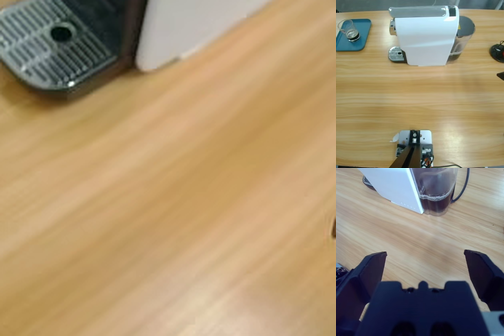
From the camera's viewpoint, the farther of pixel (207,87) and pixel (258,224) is pixel (207,87).
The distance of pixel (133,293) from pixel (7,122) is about 16.1 cm.
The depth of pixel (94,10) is 38.8 cm.
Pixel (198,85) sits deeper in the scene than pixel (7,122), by 6.2 cm.
